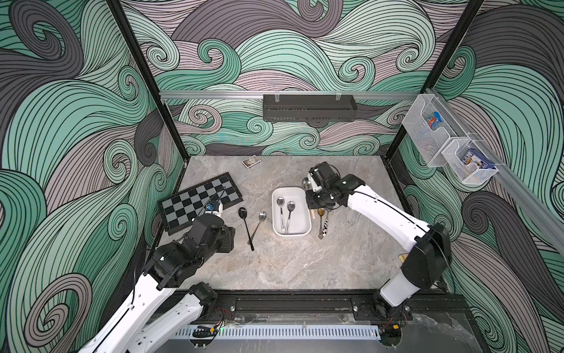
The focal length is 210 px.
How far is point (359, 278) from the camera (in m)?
0.818
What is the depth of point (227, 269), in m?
0.840
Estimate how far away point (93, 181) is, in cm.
65.1
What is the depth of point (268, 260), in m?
0.863
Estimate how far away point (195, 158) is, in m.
1.235
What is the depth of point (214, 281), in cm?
81.4
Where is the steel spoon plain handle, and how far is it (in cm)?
(262, 215), 97.3 cm
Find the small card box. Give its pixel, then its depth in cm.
(250, 162), 119.1 cm
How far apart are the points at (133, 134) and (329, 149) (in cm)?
96.0
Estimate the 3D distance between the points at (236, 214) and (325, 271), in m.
0.454
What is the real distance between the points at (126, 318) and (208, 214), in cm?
24.2
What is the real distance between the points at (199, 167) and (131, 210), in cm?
43.1
